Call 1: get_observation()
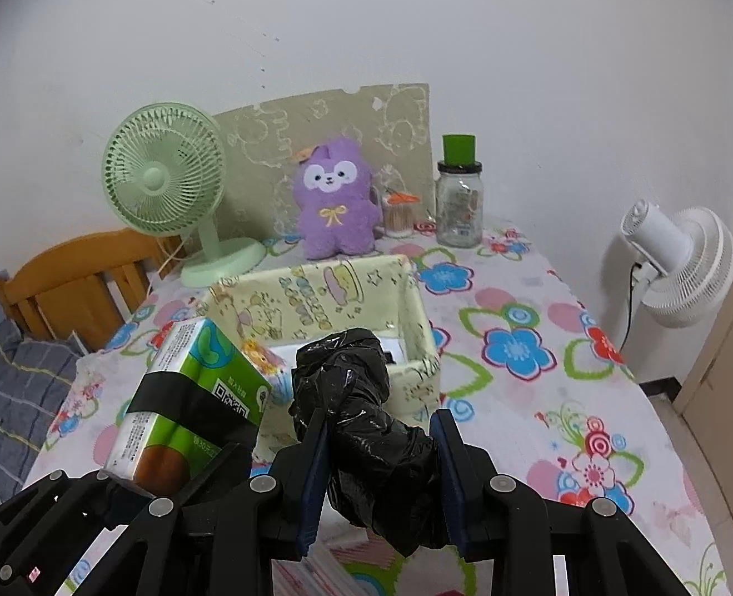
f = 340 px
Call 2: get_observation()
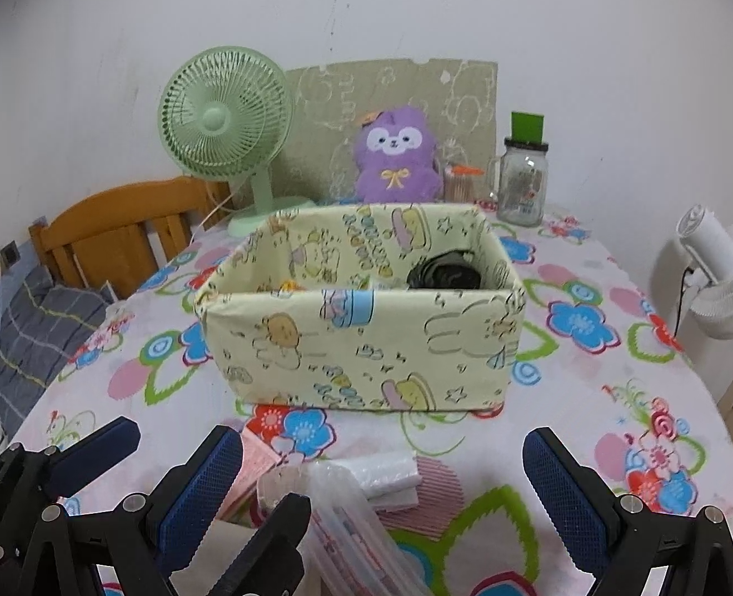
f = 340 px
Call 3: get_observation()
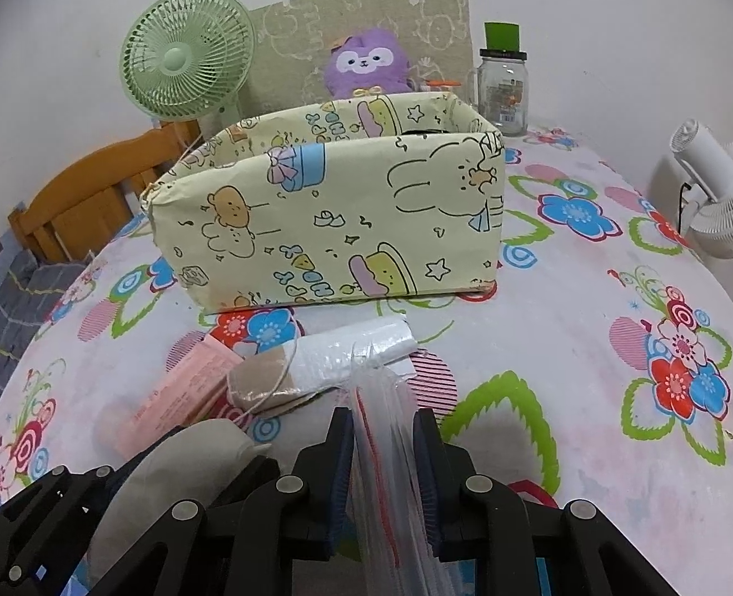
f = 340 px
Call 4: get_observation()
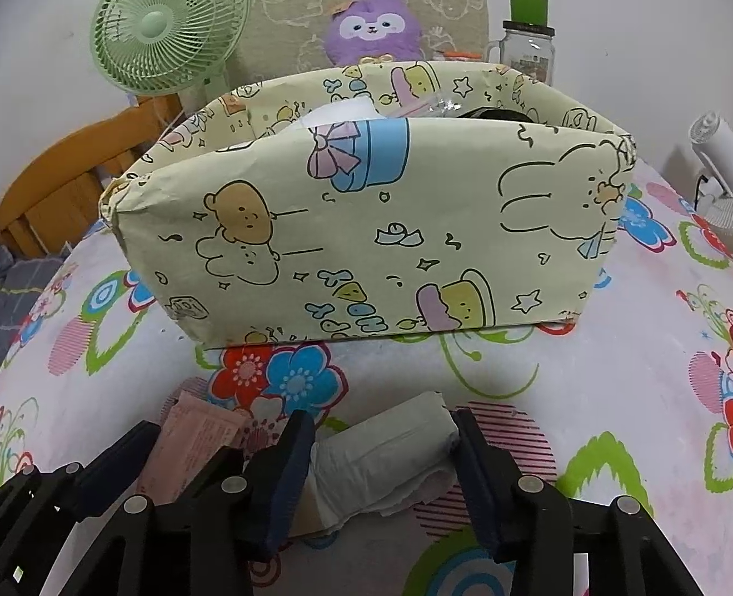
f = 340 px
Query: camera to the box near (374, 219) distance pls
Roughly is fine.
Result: 103 millimetres
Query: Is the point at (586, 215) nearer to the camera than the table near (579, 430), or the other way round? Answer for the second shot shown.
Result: the table near (579, 430)
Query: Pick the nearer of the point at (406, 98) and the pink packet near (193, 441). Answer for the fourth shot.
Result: the pink packet near (193, 441)
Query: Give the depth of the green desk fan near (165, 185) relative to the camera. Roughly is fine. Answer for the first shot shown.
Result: 413 millimetres
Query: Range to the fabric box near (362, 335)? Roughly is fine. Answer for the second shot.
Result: 184 millimetres
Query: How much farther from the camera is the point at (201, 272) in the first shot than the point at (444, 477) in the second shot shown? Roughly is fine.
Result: 375 millimetres
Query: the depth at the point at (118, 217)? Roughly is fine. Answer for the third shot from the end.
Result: 735 millimetres
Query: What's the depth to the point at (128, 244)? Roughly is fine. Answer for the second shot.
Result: 779 millimetres
